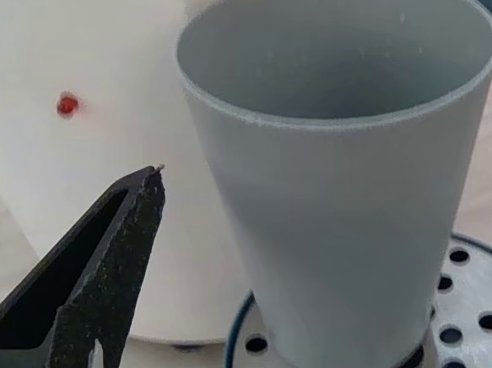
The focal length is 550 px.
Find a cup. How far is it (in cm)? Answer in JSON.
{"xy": [337, 61], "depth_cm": 16.8}
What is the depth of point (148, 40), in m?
0.161
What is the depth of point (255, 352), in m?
0.203
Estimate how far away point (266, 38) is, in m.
0.160
